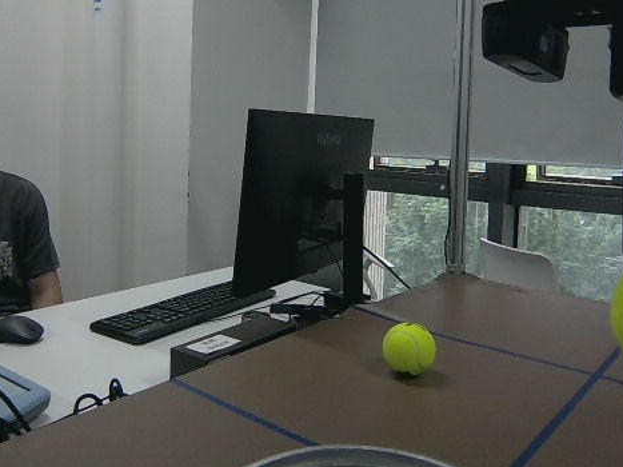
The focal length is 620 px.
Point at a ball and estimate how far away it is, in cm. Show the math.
Location: (407, 343)
Endpoints: (382, 349), (435, 349)
Span in the image = 435 - 382 = 53 px
Real span ≈ 6.9 cm
Depth = focal length * real span / span in the image = 620 * 6.9 / 53 = 80.7 cm
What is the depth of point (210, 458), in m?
0.60
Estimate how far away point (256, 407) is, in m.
0.71
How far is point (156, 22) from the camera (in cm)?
238.0
